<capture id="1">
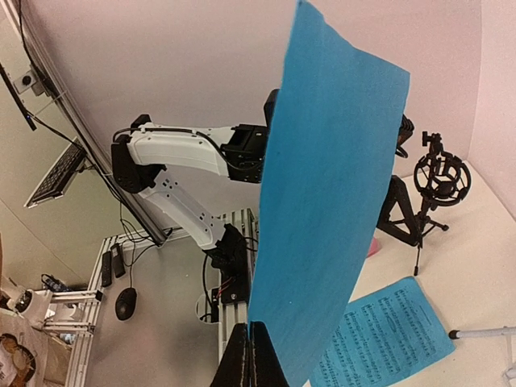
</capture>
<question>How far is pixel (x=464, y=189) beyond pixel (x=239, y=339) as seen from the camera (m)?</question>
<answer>Something like 0.258 m.</answer>
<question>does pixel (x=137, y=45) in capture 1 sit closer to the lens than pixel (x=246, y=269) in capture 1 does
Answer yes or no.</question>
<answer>yes</answer>
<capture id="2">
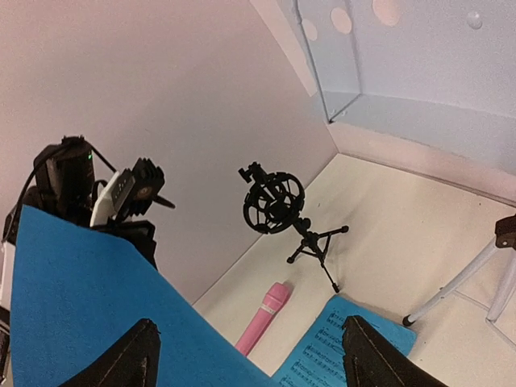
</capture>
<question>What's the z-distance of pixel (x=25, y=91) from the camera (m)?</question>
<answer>The depth is 0.421 m.</answer>
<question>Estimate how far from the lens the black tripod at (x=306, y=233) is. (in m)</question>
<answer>Maybe 0.563 m.</answer>
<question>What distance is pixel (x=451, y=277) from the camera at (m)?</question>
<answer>0.417 m, roughly.</answer>
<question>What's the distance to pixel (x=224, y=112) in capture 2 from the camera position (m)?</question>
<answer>0.659 m.</answer>
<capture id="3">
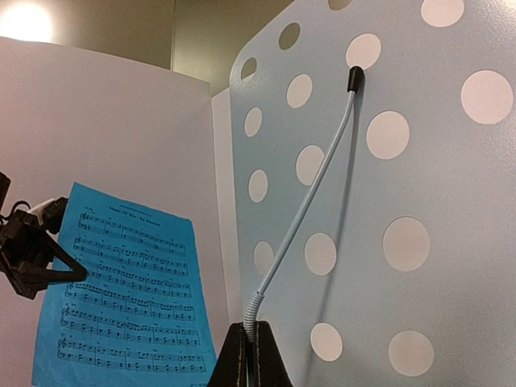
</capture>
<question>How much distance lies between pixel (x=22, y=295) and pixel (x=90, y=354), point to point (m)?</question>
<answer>About 0.133 m.</answer>
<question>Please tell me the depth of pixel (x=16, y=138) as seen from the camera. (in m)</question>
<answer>It's about 0.381 m away.</answer>
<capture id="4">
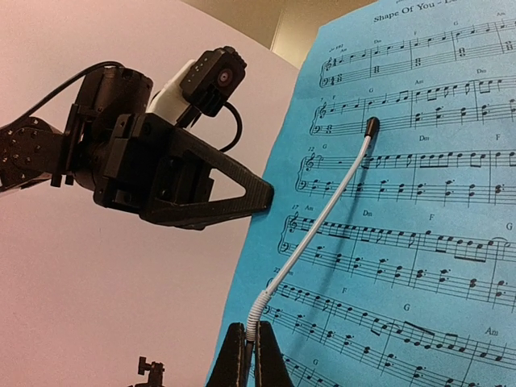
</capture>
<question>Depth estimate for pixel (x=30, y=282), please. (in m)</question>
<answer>Roughly 0.393 m from the viewpoint.</answer>
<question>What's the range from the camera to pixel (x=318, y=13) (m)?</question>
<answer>It's 0.926 m away.</answer>
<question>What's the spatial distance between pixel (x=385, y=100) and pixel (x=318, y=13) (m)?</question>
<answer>roughly 1.061 m</answer>
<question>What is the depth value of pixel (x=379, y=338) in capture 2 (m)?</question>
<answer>0.072 m or so.</answer>
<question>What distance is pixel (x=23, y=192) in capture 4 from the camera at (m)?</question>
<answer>It's roughly 0.383 m from the lens.</answer>
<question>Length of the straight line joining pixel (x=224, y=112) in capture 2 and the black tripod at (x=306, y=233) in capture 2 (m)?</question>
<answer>I'd say 0.349 m.</answer>
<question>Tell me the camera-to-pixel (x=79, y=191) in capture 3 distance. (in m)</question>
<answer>It's roughly 0.336 m from the lens.</answer>
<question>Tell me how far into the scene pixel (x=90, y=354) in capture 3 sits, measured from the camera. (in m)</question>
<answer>0.214 m from the camera.</answer>
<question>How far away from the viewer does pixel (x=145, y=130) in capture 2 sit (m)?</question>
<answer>Roughly 0.580 m.</answer>
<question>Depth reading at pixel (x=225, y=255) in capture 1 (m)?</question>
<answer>Roughly 0.595 m.</answer>
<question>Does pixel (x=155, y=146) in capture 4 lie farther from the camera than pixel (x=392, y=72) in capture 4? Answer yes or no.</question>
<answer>yes</answer>
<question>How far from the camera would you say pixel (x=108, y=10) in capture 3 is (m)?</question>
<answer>Around 0.828 m.</answer>
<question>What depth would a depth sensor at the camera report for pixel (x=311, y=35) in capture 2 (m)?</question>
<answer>About 0.192 m from the camera.</answer>
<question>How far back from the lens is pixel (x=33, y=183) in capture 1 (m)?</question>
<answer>Close to 1.182 m.</answer>
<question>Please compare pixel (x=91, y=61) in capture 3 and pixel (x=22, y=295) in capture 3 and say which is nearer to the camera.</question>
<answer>Pixel (x=22, y=295) in capture 3 sits closer.</answer>
